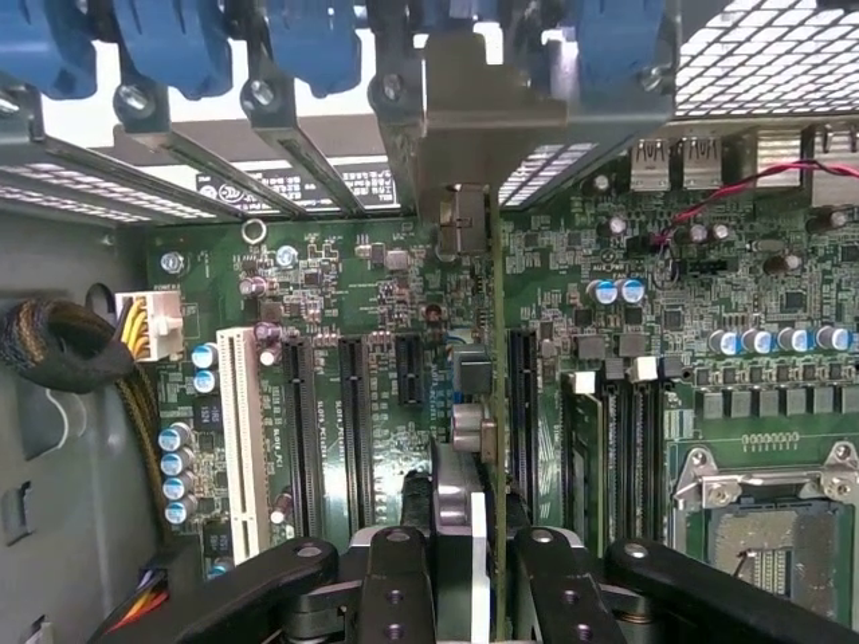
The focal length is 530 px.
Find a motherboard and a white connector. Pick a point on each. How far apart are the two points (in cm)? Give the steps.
Motherboard: at (681, 388), depth ~ 19.8 cm
White connector: at (159, 336), depth ~ 17.4 cm
Offset across the image ~ 18.6 cm
Depth offset = 19.8 - 17.4 = 2.4 cm
Straight-line distance = sqrt(offset across the image**2 + depth offset**2) = sqrt(18.6**2 + 2.4**2) = 18.8 cm
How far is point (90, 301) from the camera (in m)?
0.17
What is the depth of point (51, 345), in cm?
13.4
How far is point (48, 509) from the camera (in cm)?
15.0
